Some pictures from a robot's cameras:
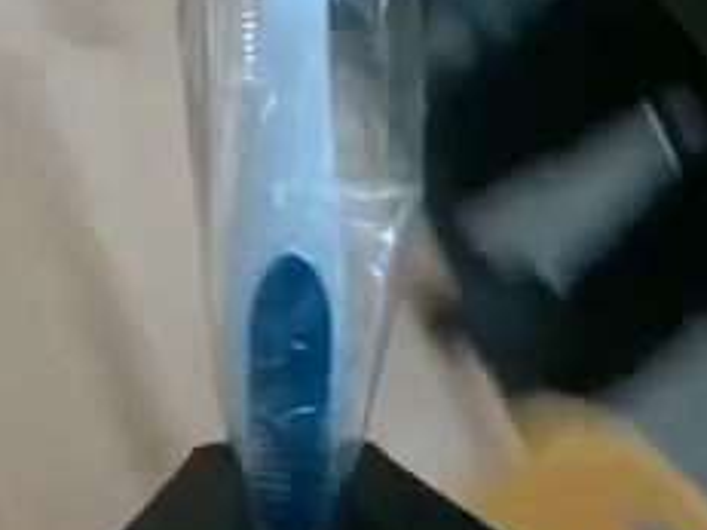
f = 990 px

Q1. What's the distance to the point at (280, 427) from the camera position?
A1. 0.092 metres

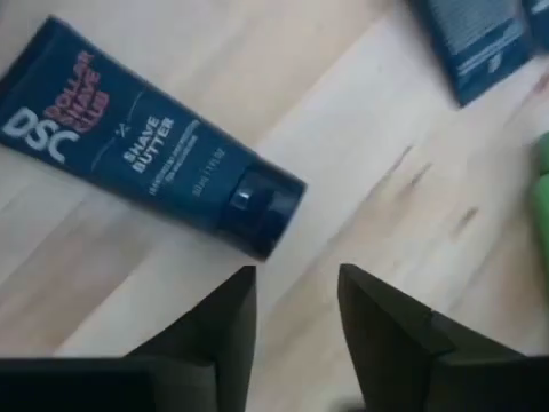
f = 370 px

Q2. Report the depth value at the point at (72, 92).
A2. 0.111 metres

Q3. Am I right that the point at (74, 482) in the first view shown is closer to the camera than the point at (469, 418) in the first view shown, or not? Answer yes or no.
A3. Yes

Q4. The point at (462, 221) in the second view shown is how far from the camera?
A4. 0.150 metres

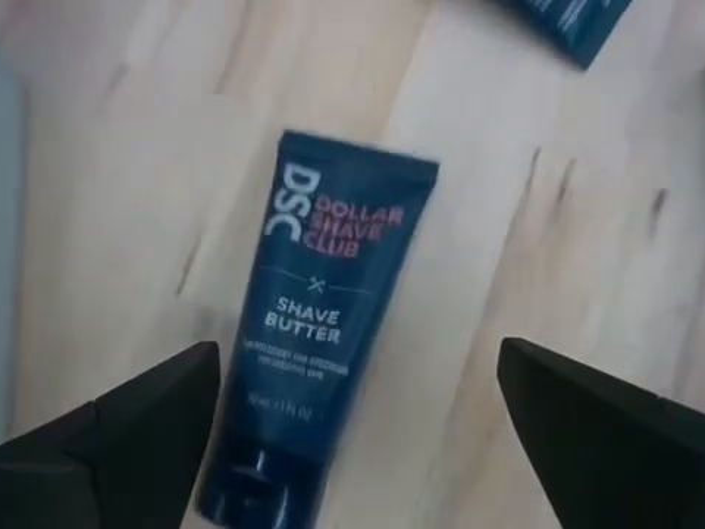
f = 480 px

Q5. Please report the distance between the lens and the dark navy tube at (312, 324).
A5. 0.112 metres

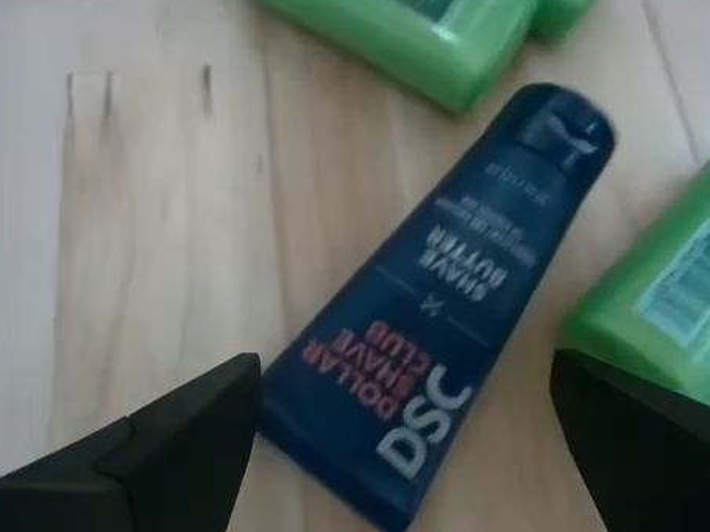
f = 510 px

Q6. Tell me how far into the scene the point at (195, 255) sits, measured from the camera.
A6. 0.131 metres

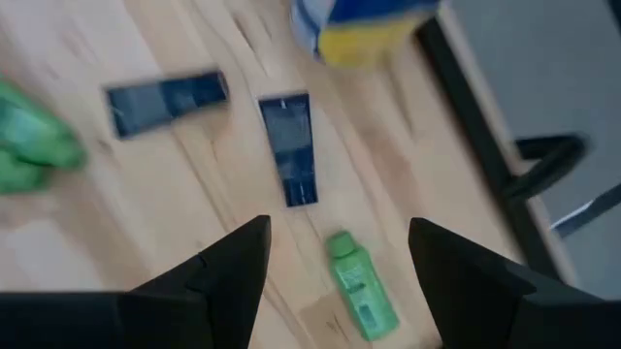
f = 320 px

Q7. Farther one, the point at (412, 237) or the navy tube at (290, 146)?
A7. The navy tube at (290, 146)

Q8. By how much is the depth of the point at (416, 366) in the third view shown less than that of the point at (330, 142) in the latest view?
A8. 0.163 metres

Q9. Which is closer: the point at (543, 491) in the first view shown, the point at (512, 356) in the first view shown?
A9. The point at (543, 491) in the first view shown

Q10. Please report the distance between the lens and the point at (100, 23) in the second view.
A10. 0.132 metres

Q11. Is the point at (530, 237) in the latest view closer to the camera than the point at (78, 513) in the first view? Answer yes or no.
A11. No

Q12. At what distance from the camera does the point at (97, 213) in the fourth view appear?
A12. 0.133 metres

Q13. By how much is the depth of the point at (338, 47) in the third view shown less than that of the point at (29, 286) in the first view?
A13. 0.141 metres

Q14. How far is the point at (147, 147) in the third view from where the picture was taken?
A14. 0.143 metres

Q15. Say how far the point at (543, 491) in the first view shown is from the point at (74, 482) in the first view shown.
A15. 0.127 metres

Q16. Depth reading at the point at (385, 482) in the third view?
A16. 0.126 metres

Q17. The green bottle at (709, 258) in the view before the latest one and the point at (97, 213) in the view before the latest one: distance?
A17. 0.149 metres

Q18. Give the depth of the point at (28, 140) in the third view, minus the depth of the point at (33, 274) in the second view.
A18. 0.026 metres

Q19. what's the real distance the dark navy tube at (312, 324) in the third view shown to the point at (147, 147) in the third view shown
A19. 0.080 metres

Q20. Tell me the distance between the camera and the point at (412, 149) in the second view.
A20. 0.150 metres

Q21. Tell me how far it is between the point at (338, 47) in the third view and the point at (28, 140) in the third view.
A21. 0.102 metres

